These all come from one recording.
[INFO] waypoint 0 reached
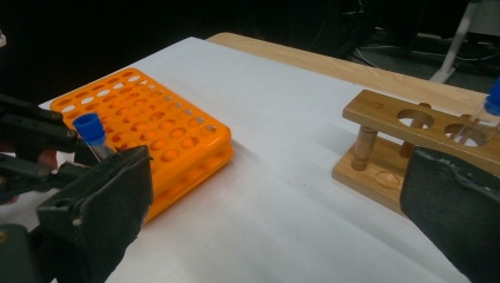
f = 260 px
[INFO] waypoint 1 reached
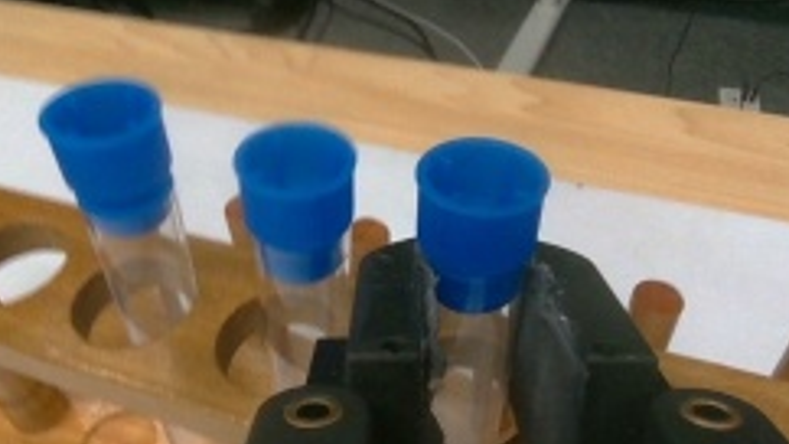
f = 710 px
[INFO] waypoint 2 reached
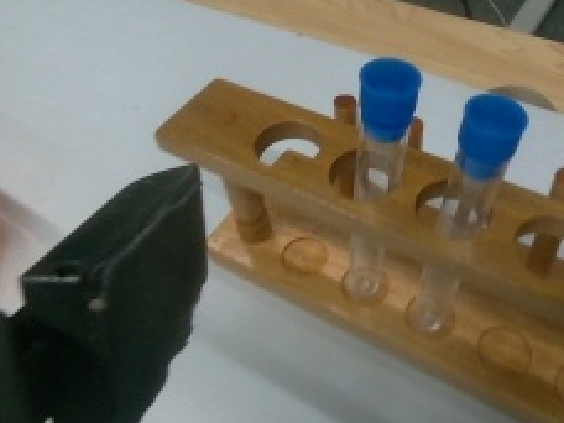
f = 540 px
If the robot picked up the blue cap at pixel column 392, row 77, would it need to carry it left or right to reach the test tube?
Right.

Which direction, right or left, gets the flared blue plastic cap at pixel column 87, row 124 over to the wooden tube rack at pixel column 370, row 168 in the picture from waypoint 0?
Right.

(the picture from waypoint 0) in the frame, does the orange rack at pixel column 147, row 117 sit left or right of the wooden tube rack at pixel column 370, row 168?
Left.

